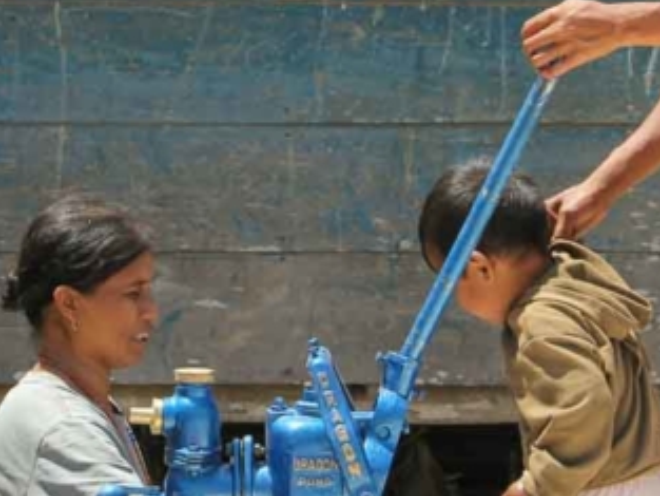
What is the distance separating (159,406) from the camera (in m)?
2.83

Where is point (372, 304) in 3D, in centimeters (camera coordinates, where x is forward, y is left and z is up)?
(547, -11, -15)

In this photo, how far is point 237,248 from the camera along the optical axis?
17.8 ft

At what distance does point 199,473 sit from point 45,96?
2.75 m

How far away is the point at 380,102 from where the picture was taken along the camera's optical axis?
5404 mm

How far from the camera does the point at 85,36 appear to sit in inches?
209

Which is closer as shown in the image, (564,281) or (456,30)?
(564,281)

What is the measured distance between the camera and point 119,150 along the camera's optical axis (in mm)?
5367

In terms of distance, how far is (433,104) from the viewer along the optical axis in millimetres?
5414

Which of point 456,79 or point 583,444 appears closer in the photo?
point 583,444

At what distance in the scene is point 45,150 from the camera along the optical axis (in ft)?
17.5

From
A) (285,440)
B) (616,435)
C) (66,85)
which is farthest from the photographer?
(66,85)

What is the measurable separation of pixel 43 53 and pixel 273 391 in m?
1.10

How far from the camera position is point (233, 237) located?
5428 mm

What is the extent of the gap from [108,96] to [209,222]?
42 cm

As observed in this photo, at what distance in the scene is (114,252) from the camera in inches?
123

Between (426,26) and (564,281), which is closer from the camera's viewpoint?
(564,281)

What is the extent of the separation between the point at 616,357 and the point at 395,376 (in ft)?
1.77

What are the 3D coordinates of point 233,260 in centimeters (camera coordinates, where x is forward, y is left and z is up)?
(544, 26, -3)

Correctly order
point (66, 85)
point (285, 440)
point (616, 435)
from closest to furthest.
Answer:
1. point (285, 440)
2. point (616, 435)
3. point (66, 85)

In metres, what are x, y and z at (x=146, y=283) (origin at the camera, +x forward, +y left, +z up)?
(3.20, 0.28, -0.06)

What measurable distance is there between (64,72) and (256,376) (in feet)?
3.10

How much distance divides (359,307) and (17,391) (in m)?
2.41
